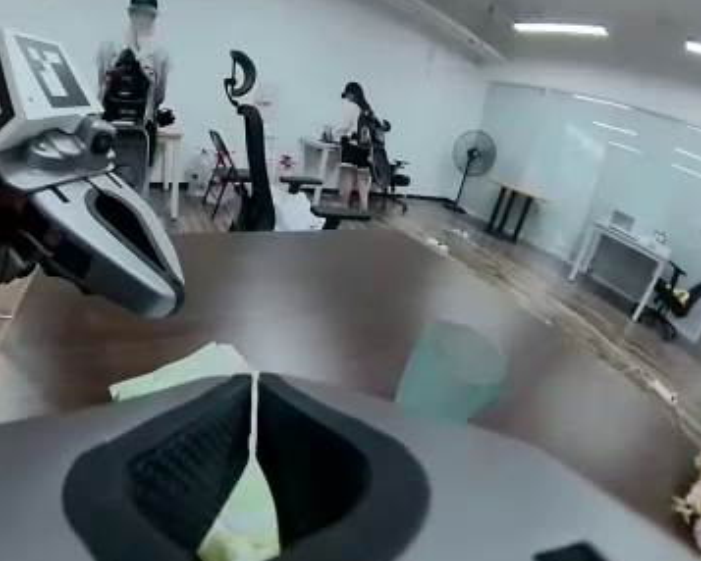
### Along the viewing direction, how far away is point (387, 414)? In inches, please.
3.4 inches.

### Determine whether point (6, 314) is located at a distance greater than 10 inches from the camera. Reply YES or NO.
YES.

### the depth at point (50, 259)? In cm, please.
10.9 centimeters.

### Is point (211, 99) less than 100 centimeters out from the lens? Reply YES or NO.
NO.

